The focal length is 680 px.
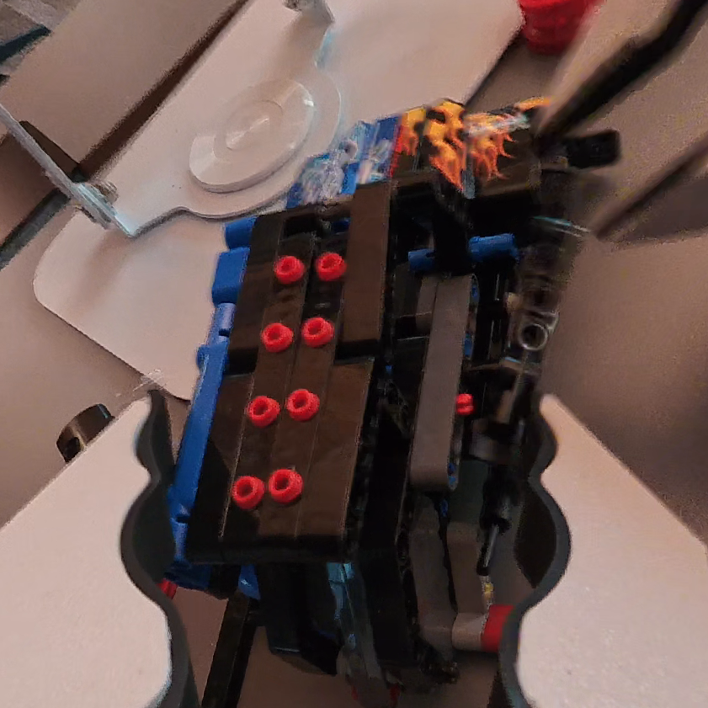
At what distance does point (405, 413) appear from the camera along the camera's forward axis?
13.9 cm

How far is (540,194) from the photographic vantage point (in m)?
0.16

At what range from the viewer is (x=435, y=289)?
0.515ft

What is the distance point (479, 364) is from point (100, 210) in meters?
0.22

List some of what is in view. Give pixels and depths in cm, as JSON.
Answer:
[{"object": "black Lego model", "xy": [325, 388], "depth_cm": 12.3}]

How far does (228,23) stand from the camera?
0.41 metres

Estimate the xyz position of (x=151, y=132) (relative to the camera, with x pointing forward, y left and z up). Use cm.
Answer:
(37.2, 10.4, 10.7)

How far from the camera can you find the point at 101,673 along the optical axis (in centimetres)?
6.8

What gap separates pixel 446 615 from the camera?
0.472 feet

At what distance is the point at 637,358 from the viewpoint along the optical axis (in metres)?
0.20

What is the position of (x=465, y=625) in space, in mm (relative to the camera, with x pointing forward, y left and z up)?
(146, -26, -63)

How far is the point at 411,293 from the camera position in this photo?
0.16 m
